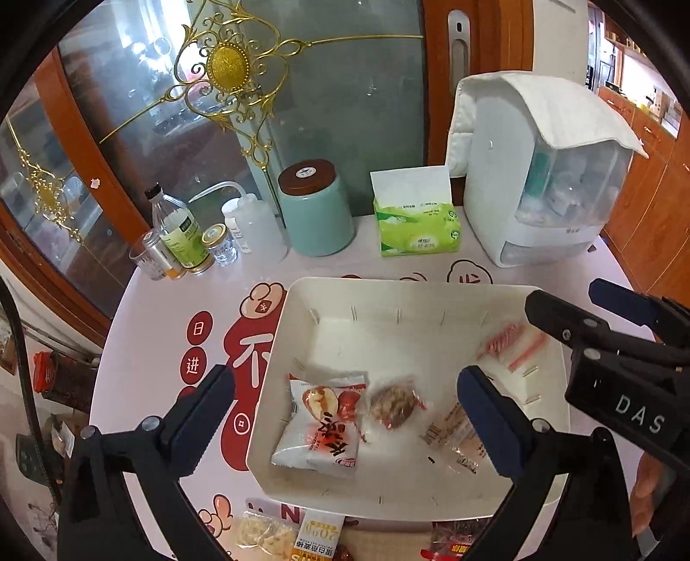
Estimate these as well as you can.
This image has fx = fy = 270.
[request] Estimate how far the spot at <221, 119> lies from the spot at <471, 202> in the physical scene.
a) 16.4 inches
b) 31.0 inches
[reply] a
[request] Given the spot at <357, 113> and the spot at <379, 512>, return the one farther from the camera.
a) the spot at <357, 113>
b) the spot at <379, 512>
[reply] a
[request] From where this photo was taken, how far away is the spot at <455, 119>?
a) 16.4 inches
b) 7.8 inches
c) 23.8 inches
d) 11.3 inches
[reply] d
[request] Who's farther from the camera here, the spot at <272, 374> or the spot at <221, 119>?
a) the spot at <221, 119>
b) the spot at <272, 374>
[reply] a
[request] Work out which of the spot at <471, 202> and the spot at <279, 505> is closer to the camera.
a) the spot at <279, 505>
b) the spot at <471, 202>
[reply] a
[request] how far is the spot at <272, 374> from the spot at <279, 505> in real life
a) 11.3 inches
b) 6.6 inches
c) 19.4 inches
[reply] b
